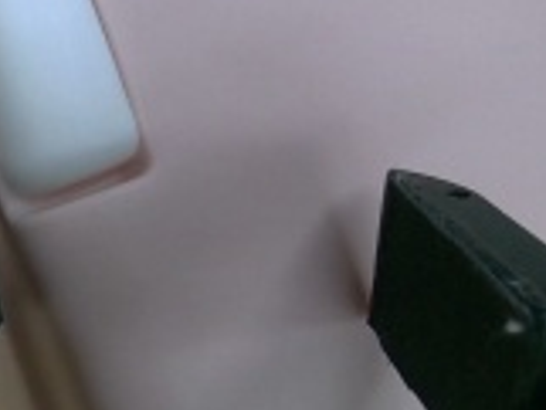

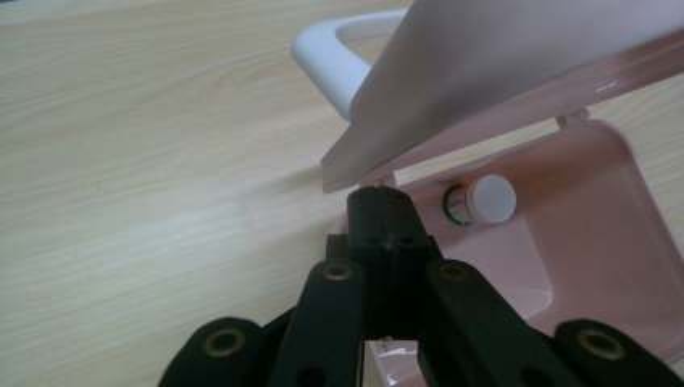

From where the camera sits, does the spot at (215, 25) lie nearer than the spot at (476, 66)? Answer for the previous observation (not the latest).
Yes
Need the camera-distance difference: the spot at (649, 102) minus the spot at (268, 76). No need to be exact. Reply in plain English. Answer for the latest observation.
The gap is 82 mm.
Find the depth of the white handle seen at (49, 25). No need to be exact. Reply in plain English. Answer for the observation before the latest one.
88 mm.
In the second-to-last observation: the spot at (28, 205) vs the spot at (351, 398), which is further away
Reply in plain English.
Probably the spot at (351, 398).
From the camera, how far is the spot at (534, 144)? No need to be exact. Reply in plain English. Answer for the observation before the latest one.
It's roughly 149 mm from the lens.
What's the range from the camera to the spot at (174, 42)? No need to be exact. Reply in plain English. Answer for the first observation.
Roughly 100 mm from the viewpoint.
